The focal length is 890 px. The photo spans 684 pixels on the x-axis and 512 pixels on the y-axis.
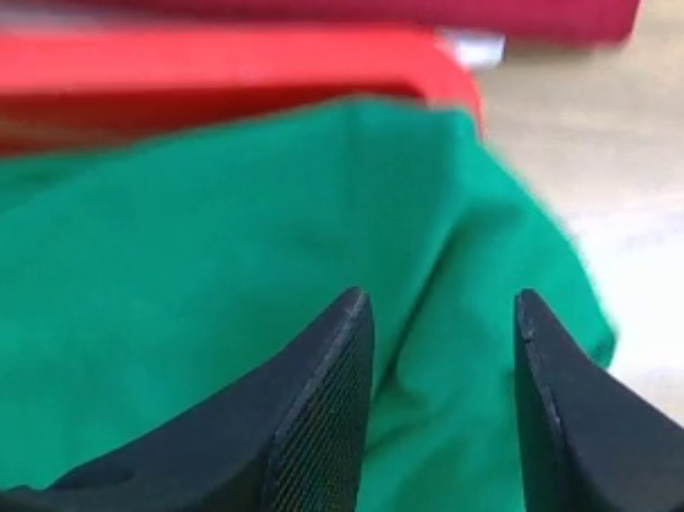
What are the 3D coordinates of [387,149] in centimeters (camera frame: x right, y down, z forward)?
(1.1, -2.5, 21.1)

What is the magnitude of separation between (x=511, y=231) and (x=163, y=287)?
0.103m

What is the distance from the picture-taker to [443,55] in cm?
22.0

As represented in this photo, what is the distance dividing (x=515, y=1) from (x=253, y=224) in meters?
0.112

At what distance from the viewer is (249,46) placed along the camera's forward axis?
213 mm

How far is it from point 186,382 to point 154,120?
70 millimetres

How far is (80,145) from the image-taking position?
25.9 cm

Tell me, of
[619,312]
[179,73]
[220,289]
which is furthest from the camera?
[619,312]

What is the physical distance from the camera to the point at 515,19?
27.4 cm

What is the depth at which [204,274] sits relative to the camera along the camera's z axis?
239 millimetres

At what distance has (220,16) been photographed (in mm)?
255

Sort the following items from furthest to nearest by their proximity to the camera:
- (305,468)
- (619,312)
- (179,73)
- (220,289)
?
(619,312)
(220,289)
(179,73)
(305,468)

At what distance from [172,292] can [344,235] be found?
0.167 feet

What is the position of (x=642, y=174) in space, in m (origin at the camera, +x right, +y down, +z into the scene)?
(0.110, -0.030, 0.311)

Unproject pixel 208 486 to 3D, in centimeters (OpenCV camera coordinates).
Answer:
(-1.0, 1.8, 7.3)

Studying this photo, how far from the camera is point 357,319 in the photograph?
5.19 inches

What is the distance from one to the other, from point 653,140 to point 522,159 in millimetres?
53

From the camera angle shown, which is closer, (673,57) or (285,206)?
(285,206)

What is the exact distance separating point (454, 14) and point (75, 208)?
12.4cm

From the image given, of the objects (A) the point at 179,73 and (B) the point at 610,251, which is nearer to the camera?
(A) the point at 179,73

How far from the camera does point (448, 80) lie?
21.9 centimetres

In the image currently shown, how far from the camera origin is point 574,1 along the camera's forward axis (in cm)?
27.6
